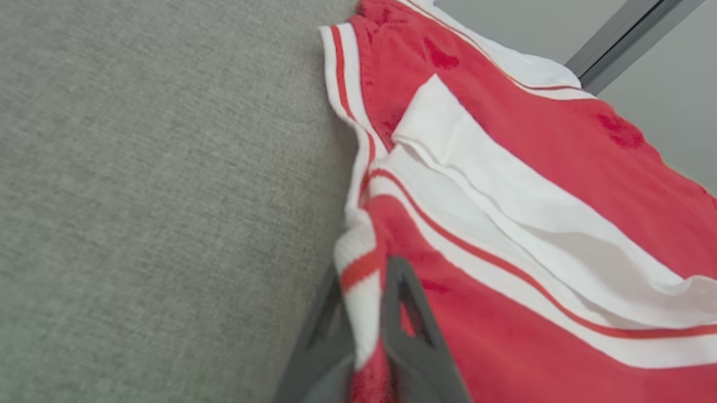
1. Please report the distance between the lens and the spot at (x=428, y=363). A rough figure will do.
The depth is 7 centimeters.
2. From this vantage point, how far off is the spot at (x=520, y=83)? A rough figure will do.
Somewhere near 27 centimeters.
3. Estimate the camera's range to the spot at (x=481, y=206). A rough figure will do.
That's 17 centimeters.
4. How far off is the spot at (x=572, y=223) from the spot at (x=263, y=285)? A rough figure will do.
roughly 11 centimeters
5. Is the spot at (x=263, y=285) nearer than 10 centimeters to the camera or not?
no
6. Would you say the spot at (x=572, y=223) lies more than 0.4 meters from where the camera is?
no
